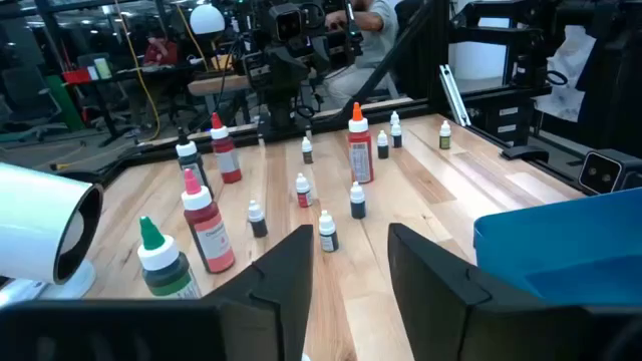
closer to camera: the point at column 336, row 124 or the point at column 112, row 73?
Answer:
the point at column 336, row 124
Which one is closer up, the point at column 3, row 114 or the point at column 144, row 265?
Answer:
the point at column 144, row 265
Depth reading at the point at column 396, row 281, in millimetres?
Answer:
95 millimeters
